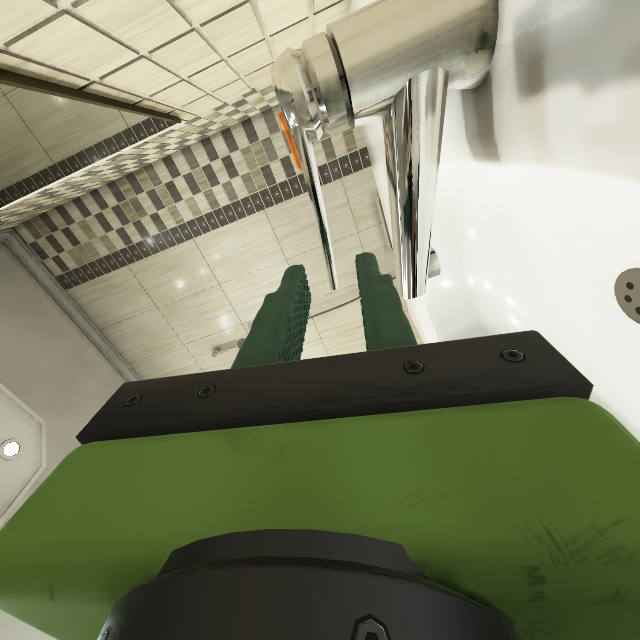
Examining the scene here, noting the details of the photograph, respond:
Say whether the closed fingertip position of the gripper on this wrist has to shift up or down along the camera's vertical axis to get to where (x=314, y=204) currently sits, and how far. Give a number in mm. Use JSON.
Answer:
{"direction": "up", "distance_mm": 46}

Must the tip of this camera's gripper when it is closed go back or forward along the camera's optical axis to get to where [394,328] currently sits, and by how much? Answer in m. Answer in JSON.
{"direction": "back", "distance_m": 0.083}

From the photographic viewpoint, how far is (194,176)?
4.824ft

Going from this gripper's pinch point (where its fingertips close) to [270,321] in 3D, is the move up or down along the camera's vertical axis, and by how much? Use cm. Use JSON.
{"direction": "down", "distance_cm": 2.7}

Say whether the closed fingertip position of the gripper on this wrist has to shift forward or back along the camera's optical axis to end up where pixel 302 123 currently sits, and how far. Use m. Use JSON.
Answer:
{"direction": "back", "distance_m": 0.021}

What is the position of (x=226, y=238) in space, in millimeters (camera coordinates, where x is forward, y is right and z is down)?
(1619, -503, -438)

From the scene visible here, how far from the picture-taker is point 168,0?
0.699ft

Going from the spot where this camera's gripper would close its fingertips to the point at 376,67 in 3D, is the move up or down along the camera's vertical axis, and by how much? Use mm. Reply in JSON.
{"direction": "up", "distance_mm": 97}

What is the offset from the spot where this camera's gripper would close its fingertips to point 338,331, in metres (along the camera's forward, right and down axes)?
(1.736, 0.110, 0.099)

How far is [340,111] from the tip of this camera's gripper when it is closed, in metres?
0.088

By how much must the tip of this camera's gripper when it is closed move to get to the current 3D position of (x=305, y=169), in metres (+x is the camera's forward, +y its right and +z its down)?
(-0.007, -0.016, -0.062)

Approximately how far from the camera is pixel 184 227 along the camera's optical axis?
1.585m

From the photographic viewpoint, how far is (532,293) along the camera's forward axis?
0.397 meters

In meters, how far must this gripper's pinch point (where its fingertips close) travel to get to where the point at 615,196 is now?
0.237

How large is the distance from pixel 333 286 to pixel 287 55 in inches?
5.04

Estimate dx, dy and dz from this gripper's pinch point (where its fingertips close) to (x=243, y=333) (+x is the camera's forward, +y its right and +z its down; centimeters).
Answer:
(172.6, -49.3, 11.2)

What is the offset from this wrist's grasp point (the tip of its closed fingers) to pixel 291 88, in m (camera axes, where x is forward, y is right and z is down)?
(-0.032, -0.022, -0.091)

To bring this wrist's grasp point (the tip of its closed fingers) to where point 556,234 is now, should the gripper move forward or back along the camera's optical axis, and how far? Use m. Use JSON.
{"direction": "forward", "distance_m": 0.140}
